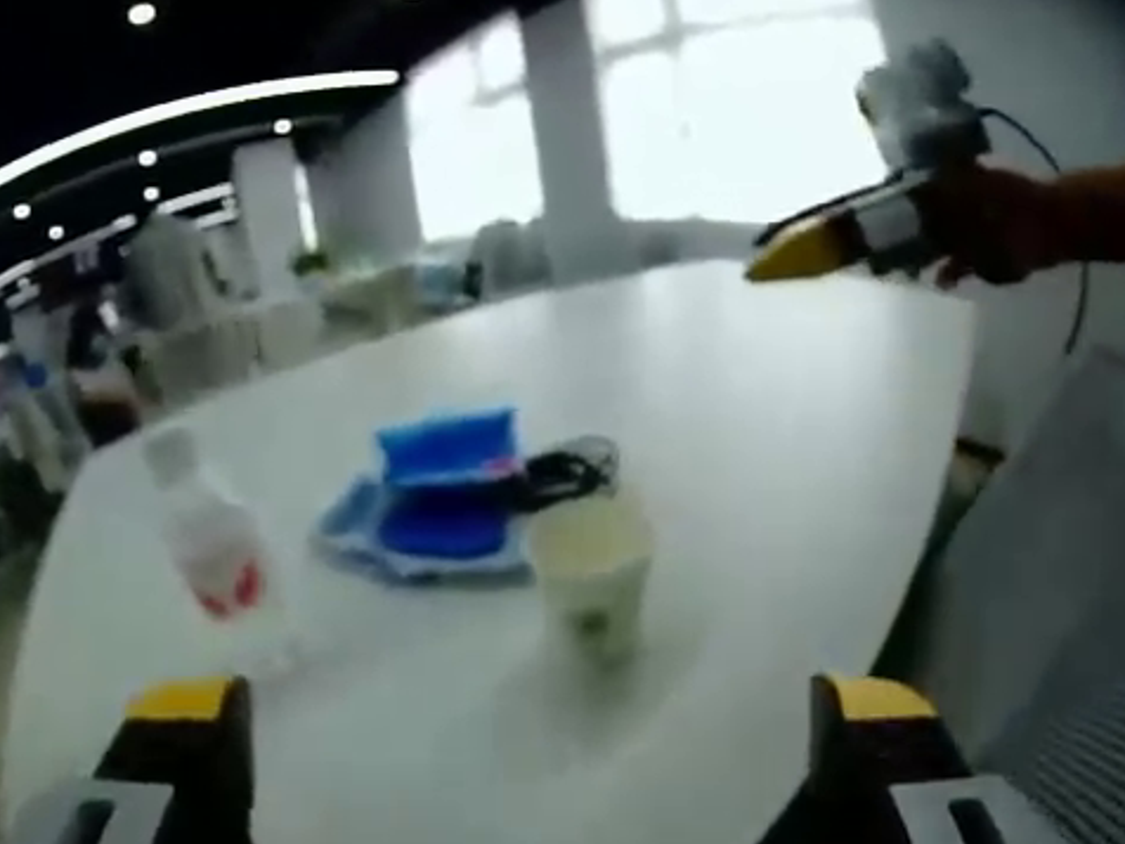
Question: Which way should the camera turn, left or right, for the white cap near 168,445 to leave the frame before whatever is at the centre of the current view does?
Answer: right

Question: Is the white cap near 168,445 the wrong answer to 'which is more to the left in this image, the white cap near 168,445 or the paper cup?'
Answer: no

